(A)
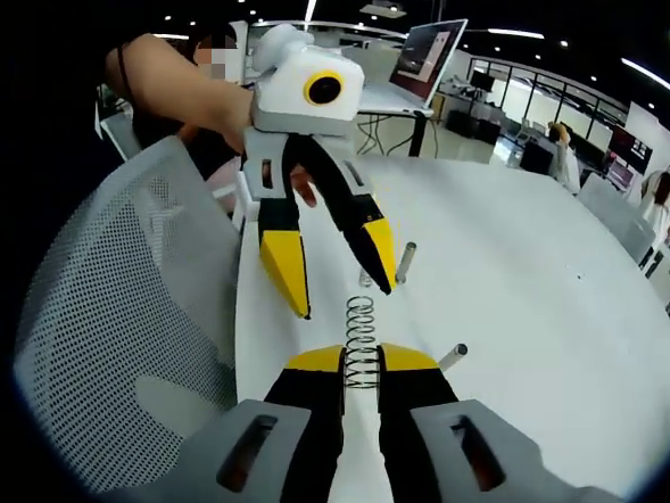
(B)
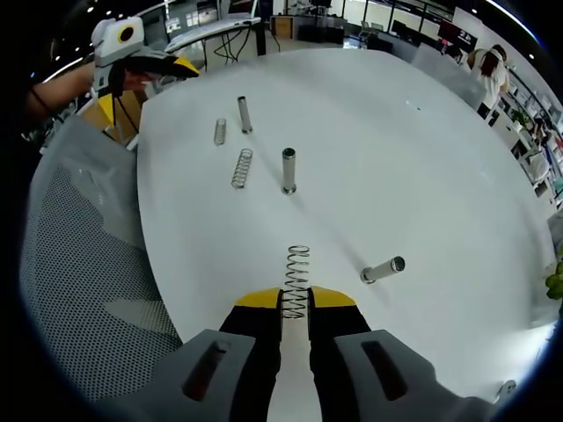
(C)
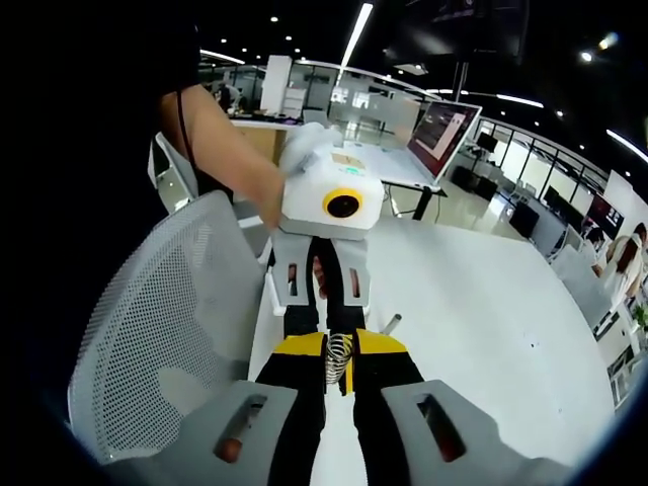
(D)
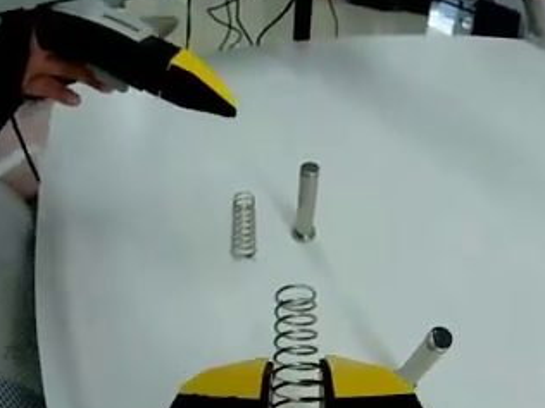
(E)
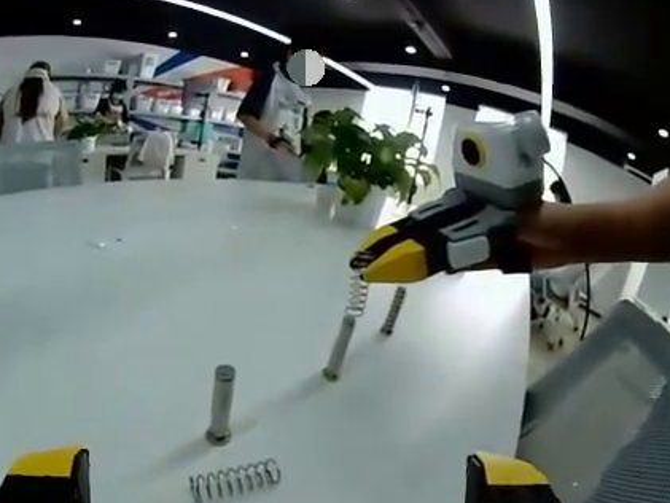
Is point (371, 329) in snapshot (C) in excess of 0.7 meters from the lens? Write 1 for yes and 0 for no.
0
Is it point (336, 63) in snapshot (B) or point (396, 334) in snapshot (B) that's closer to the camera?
Point (396, 334) in snapshot (B).
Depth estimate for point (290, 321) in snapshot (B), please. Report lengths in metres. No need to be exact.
0.14 meters.
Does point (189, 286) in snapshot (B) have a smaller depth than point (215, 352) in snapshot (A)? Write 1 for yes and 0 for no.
1
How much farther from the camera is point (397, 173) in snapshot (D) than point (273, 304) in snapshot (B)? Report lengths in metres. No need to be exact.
0.22 meters.
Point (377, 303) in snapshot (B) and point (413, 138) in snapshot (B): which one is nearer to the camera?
Point (377, 303) in snapshot (B).
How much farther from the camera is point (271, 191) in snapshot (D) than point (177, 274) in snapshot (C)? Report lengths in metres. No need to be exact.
0.10 meters.
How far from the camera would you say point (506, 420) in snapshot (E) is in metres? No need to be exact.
0.27 meters.
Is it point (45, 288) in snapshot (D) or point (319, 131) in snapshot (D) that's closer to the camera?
Point (45, 288) in snapshot (D).
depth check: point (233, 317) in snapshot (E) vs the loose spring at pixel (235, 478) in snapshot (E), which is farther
Point (233, 317) in snapshot (E).
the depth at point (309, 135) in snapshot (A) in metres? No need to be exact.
0.17 meters.
